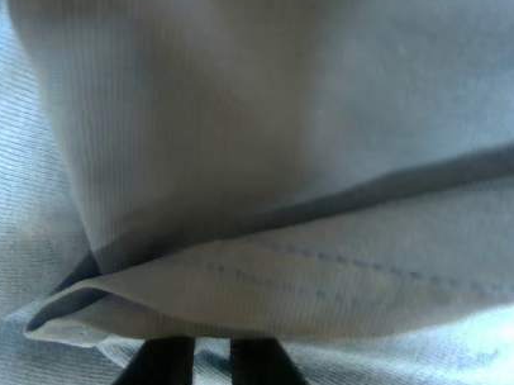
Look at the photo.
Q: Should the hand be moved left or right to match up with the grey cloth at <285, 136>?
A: I'd say right.
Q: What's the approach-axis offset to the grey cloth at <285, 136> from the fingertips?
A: Still 0.5 inches.
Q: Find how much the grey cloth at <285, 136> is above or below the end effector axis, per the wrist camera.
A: 1.6 inches up in the wrist view.
